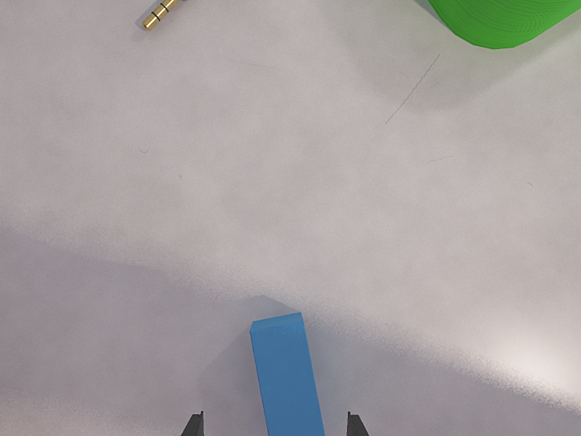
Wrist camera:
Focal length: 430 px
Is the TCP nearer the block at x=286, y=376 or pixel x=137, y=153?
The block at x=286, y=376 — that one's closer.
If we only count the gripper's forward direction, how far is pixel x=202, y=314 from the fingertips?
0.112 metres or so.
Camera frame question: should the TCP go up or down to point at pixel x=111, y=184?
It has to go up to point at pixel x=111, y=184.
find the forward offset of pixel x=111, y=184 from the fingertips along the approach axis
Approx. 0.134 metres.
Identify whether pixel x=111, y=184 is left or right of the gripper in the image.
Looks like left.
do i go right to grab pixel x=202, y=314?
No.
